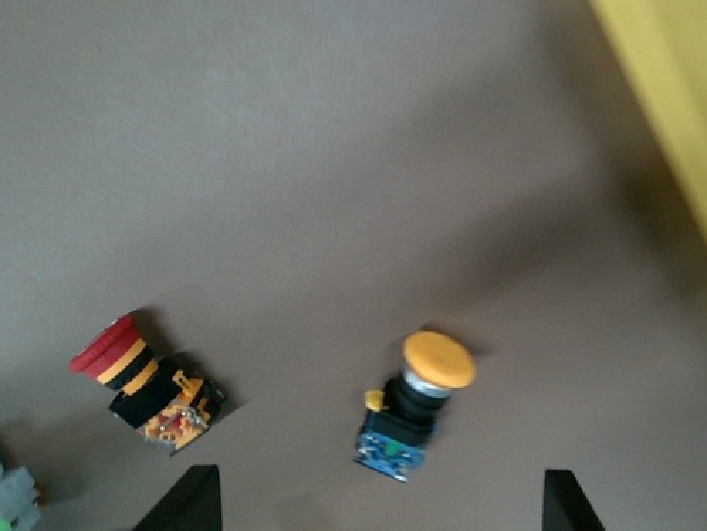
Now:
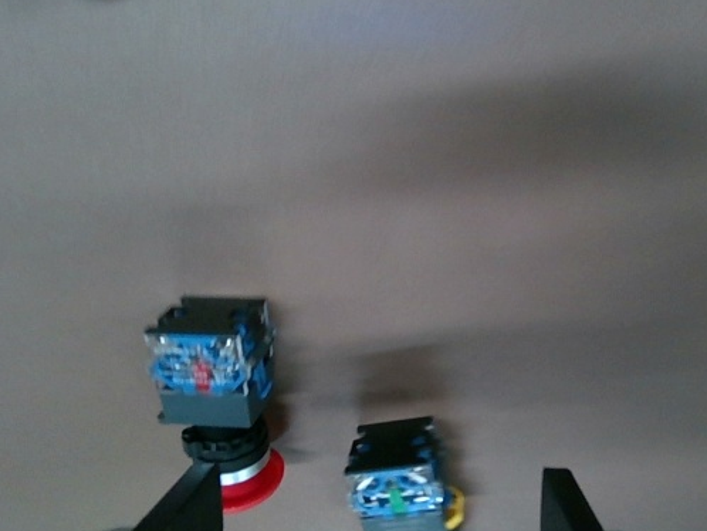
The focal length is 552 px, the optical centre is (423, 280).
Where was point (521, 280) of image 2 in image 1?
[470, 486]
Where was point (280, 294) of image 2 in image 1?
[344, 528]
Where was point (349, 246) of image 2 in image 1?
[370, 496]
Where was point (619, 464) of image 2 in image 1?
out of view
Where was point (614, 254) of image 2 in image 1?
[514, 459]
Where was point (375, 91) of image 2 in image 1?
[352, 425]
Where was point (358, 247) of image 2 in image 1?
[374, 495]
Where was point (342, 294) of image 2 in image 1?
[376, 520]
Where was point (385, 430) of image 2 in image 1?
out of view
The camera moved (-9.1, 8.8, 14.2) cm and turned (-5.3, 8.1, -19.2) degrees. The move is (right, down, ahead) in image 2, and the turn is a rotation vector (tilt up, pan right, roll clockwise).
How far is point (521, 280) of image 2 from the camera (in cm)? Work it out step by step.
Match in image 1: (470, 486)
Lens distortion: small
Corrected for the turn = (470, 486) rotated by (5.3, -8.1, 19.2) degrees = (333, 423)
Shift in x = 333 - 521 = -188 px
Pixels from centre = 333 - 423 = -90 px
Depth = (focal length · move right - pixels from centre · move ahead) / shift = (552 · (-9.1) - (-90) · 14.2) / (-188) = (-5023.2 - (-1278)) / (-188) = -3745.2 / (-188) = 19.9 cm
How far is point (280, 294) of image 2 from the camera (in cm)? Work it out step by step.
Match in image 1: (344, 528)
Lens distortion: small
Corrected for the turn = (344, 528) rotated by (5.3, -8.1, 19.2) degrees = (197, 426)
Shift in y = 426 - 294 = 132 px
Pixels from centre = 426 - 280 = 146 px
Depth = (focal length · move down - pixels from centre · move ahead) / shift = (552 · 8.8 - 146 · 14.2) / 132 = (4857.6 - 2073.2) / 132 = 2784.4 / 132 = 21.1 cm
